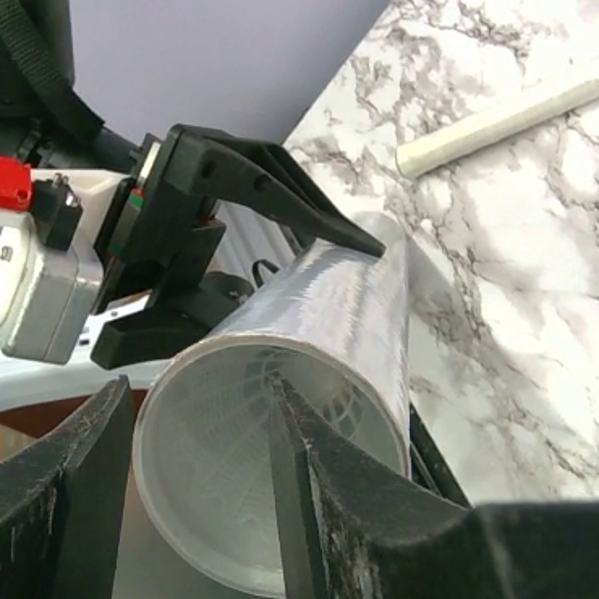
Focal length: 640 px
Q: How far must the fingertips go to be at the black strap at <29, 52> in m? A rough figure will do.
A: 0.18
